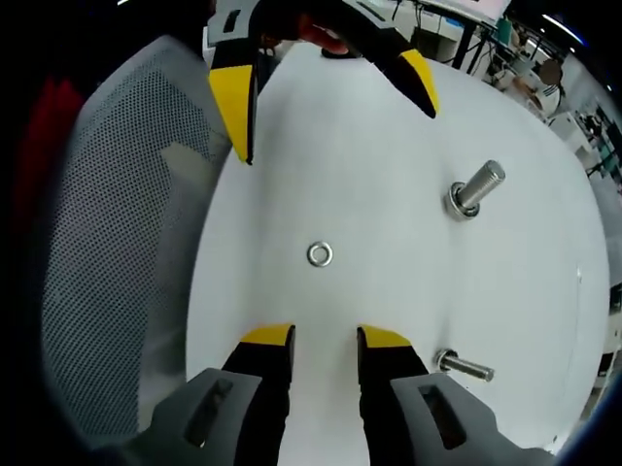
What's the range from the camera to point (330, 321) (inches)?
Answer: I'd estimate 5.6 inches.
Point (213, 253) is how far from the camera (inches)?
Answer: Its depth is about 6.3 inches.
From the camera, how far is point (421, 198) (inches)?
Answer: About 6.7 inches.
